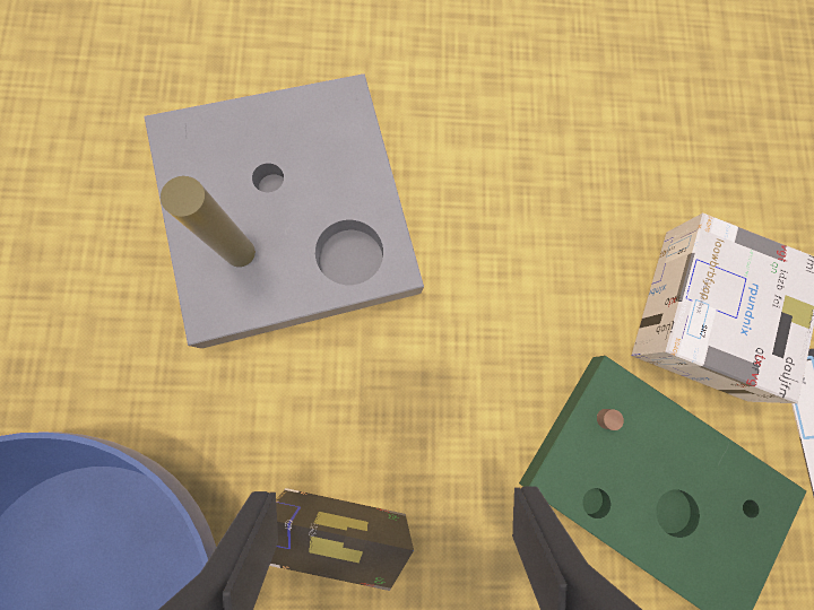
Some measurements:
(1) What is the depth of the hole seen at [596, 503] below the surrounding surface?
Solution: 0.007 m
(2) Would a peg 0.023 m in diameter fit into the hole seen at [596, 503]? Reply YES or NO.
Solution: NO
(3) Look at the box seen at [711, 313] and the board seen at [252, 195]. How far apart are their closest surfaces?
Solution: 0.100 m
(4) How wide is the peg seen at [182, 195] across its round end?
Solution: 0.013 m
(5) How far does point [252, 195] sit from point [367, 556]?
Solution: 0.148 m
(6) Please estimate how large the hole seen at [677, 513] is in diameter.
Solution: 0.018 m
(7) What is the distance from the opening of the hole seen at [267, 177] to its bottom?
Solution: 0.011 m
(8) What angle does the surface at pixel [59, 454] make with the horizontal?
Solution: 62°
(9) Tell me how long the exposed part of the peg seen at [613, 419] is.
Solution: 0.006 m
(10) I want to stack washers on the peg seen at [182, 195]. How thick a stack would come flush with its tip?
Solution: 0.057 m
